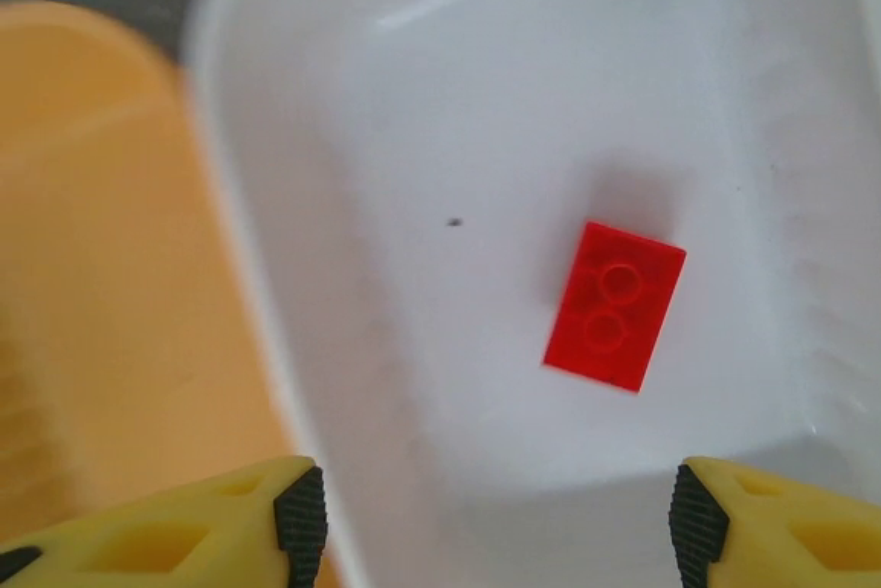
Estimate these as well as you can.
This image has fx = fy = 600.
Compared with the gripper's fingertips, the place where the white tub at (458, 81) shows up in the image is higher.
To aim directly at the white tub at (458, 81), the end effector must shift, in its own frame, up.
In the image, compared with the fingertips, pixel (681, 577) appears lower.
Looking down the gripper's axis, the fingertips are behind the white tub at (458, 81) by 13.9cm.
